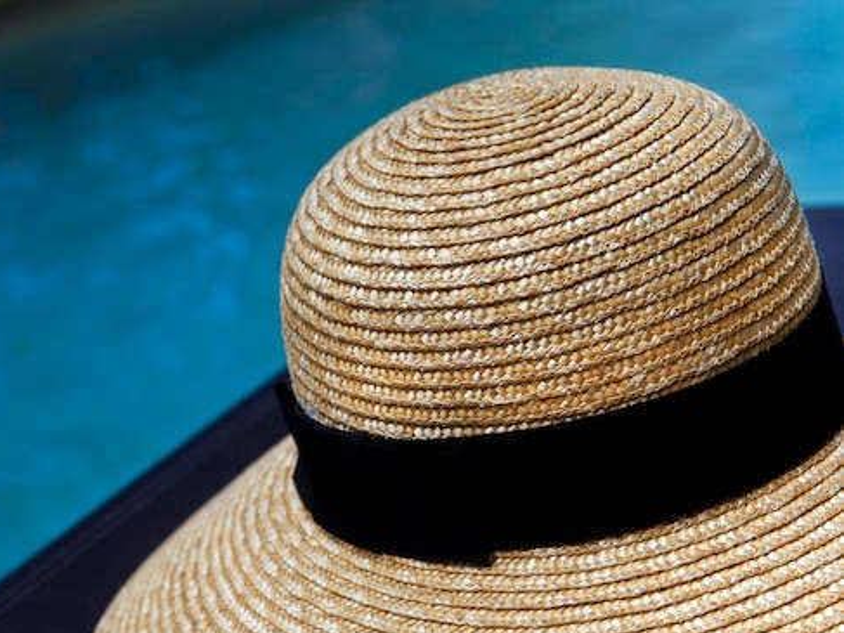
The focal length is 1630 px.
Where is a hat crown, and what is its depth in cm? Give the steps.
Pixel: (536, 255)
Endpoints: (286, 307), (796, 203)
Size in the image = √((796 − 286)² + (307 − 203)²) = 520 px
Actual size ≈ 17.5 cm
Distance = focal length × actual size / size in the image = 1630 × 17.5 / 520 = 54.9 cm
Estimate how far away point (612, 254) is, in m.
0.53
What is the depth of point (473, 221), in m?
0.55
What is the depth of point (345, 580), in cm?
59.5
